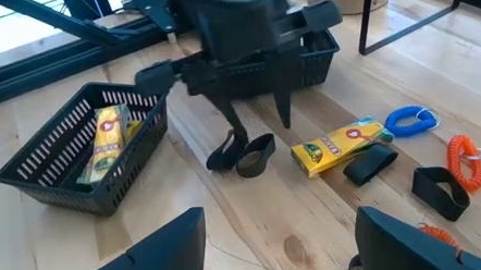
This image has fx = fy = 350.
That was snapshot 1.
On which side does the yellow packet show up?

Right

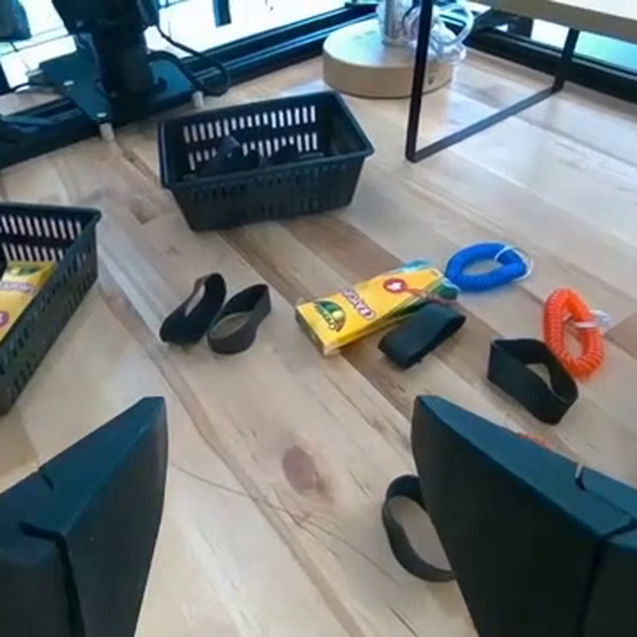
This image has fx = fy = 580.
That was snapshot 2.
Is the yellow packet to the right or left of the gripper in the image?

Left

